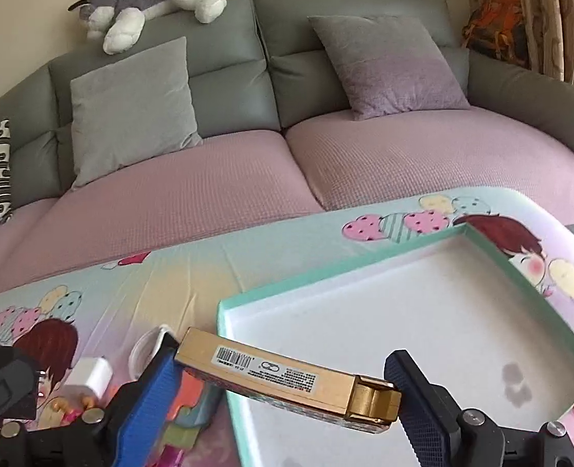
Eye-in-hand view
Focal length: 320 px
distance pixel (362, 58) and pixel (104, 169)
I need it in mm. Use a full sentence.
Measured in 3D, the distance from pixel (362, 58) to pixel (104, 169) is 787 millimetres.
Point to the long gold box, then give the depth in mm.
(289, 378), 96 millimetres
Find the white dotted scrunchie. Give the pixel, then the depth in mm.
This image doesn't seem to have a white dotted scrunchie in it.
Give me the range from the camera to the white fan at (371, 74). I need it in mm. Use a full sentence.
I can't answer that: there isn't a white fan in the photo.
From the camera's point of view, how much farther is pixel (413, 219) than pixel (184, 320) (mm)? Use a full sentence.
The extra depth of pixel (413, 219) over pixel (184, 320) is 82 millimetres.
